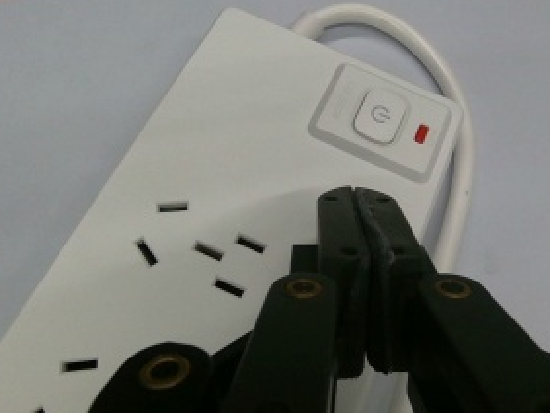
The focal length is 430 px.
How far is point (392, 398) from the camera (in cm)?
11.9
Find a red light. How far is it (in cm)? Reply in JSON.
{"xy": [422, 131], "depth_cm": 12.7}
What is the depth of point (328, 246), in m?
0.082
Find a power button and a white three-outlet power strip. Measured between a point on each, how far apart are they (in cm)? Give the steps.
Power button: at (383, 110), depth ≈ 12.7 cm
White three-outlet power strip: at (281, 123), depth ≈ 12.5 cm
Difference in the image plane ≈ 3.1 cm
Depth difference = 12.7 - 12.5 = 0.2 cm
Distance = √(difference in the image plane² + depth difference²) = √(3.1² + 0.2²) = 3.1 cm
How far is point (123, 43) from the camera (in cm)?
15.6
